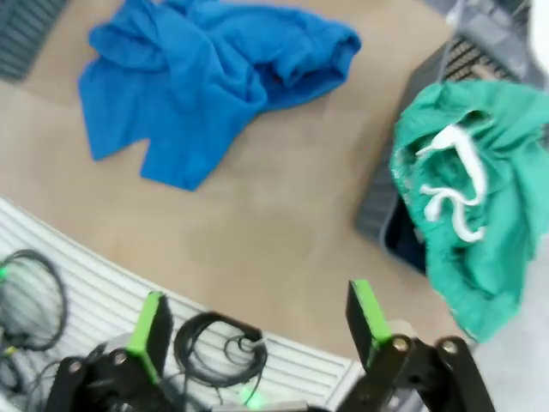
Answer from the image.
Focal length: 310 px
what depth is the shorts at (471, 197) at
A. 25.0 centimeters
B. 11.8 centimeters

A

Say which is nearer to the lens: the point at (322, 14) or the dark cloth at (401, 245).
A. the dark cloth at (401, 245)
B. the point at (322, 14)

A

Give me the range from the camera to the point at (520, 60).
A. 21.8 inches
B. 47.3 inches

B

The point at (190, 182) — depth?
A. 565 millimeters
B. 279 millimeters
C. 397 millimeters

C

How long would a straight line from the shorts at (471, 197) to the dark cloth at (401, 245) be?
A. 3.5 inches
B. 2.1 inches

A

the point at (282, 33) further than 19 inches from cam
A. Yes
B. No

B

